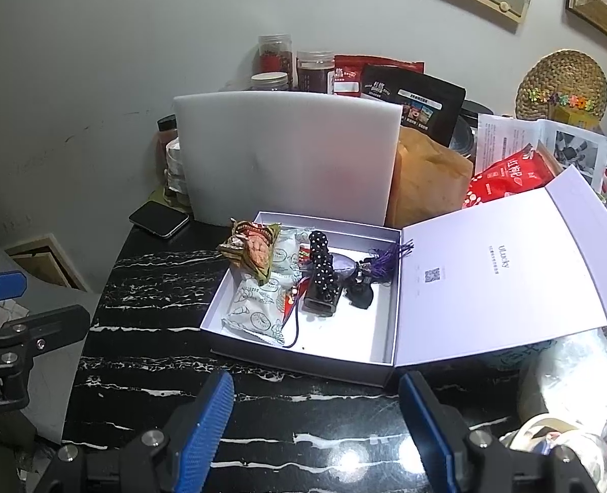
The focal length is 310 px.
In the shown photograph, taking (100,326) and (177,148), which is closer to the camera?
(100,326)

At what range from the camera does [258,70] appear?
54.2 centimetres

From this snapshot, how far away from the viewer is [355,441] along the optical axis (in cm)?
28.9

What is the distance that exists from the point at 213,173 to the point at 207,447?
46.9 cm

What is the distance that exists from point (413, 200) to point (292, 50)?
356 millimetres

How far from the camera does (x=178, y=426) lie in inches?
2.99

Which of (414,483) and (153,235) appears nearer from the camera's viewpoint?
(414,483)

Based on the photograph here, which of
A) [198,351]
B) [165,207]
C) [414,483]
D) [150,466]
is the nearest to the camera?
[150,466]

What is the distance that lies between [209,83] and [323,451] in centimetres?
65.0

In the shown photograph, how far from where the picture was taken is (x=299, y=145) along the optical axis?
0.418 meters

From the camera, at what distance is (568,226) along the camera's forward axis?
265 mm

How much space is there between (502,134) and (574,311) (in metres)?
0.377

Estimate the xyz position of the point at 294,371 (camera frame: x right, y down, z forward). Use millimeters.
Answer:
(-12, 149, 354)

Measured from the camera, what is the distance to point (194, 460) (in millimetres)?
69

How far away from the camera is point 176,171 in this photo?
0.539 meters

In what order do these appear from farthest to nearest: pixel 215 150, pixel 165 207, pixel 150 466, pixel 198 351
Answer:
pixel 165 207, pixel 215 150, pixel 198 351, pixel 150 466

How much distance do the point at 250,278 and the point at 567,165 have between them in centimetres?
62.1

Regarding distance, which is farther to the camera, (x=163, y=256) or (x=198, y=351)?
(x=163, y=256)

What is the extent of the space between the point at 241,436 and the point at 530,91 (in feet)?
2.391

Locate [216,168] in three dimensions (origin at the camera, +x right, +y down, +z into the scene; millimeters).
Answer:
(-142, -130, 486)

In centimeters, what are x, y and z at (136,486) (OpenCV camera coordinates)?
(-4.1, 5.4, 4.9)

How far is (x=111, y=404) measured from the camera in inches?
12.51

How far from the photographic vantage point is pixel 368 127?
0.368m
